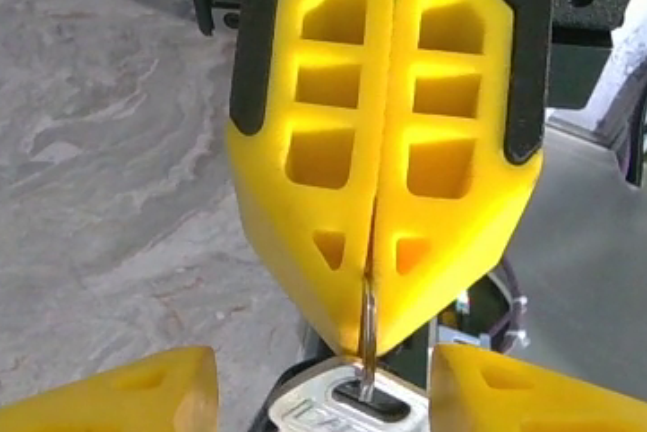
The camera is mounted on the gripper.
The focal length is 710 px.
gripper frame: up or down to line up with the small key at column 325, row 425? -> down
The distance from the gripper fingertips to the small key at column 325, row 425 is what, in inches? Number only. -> 1.0
